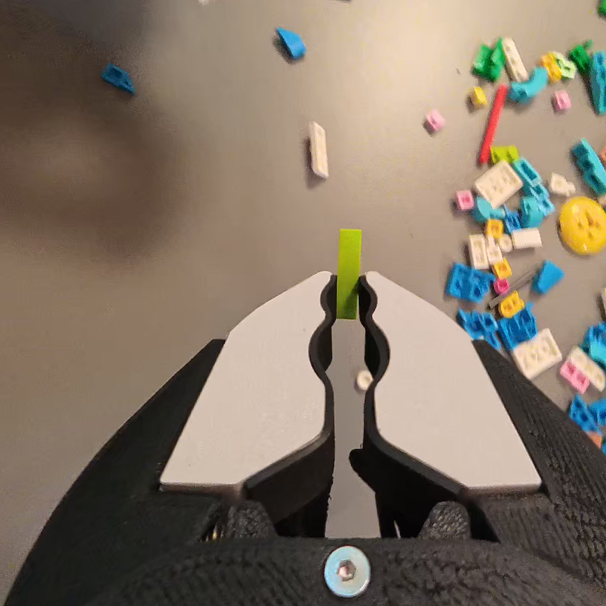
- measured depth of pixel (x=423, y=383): 7.9 cm
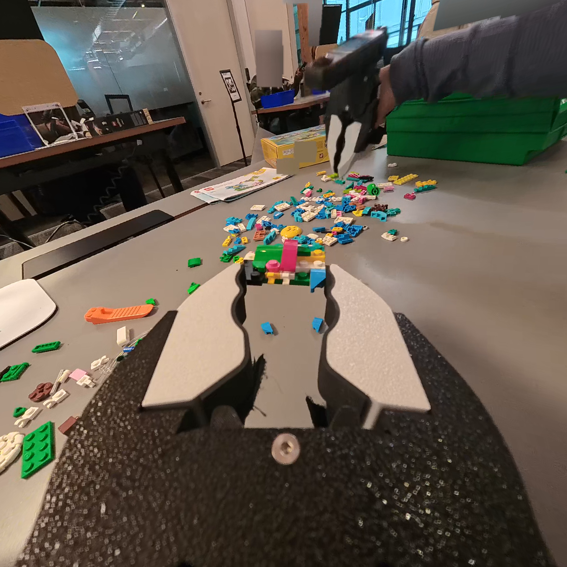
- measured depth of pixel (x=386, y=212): 35.3 cm
